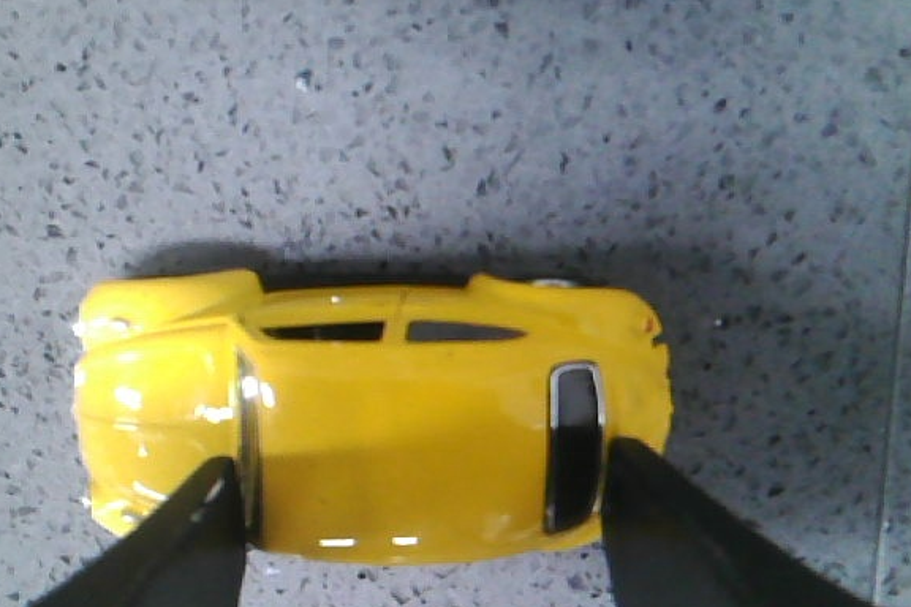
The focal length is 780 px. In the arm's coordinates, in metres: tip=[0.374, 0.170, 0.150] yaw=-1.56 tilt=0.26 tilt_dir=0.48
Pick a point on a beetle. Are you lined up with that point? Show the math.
Beetle: at (393, 410)
Spot straight below the gripper: (437, 508)
Gap right in the image ≈ -0.006 m
Gap up in the image ≈ 0.016 m
Image right, in the arm's axes = (cos(yaw), sin(yaw)) = (cos(-1.56), sin(-1.56)) = (0.011, -1.000)
Image up, in the arm's axes = (-sin(yaw), cos(yaw)) = (1.000, 0.011)
Move = gap right × image right + gap up × image up = -0.006 × (0.011, -1.000) + 0.016 × (1.000, 0.011) = (0.016, 0.006) m
Target = tip + move = (0.374, 0.170) + (0.016, 0.006) = (0.390, 0.176) m
Length of the move = √(0.016² + 0.006²) = 0.017 m
Lined up (within 0.02 m)? 0.017 < 0.02, so yes
